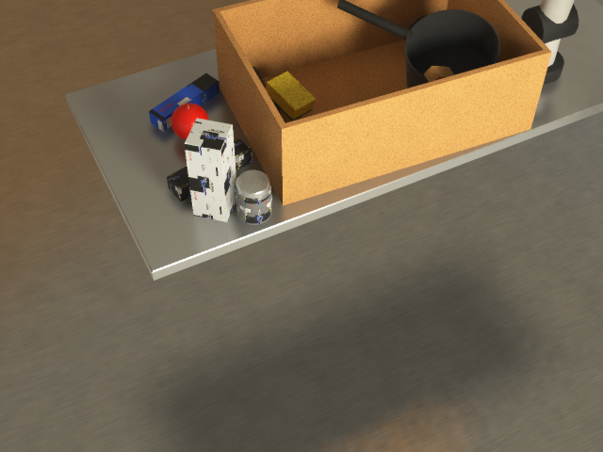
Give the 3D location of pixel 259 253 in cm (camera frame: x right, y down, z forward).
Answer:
(-12.3, 8.2, 266.4)

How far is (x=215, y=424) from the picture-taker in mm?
2309

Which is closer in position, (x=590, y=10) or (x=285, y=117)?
(x=285, y=117)

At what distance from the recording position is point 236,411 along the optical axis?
233.3cm

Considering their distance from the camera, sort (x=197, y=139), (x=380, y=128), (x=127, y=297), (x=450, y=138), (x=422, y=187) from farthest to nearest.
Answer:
1. (x=422, y=187)
2. (x=127, y=297)
3. (x=450, y=138)
4. (x=380, y=128)
5. (x=197, y=139)

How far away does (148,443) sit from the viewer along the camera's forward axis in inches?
89.48

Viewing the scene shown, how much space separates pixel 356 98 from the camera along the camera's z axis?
2.10 m

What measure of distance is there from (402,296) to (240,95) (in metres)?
0.89

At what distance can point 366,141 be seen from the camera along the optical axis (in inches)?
72.67

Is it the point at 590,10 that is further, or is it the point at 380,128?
the point at 590,10

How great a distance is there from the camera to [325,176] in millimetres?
1875

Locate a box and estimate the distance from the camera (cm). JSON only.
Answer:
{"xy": [184, 96], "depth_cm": 205.0}

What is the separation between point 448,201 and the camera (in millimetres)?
2798

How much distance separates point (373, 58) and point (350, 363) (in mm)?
806

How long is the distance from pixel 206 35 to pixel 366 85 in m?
1.34

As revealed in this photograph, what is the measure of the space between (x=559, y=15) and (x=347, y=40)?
19.18 inches

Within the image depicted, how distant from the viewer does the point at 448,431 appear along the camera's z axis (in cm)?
229.8

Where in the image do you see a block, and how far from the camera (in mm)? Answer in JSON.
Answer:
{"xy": [437, 72], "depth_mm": 1855}

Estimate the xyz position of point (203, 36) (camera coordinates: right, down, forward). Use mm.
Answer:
(-359, -692, 3311)
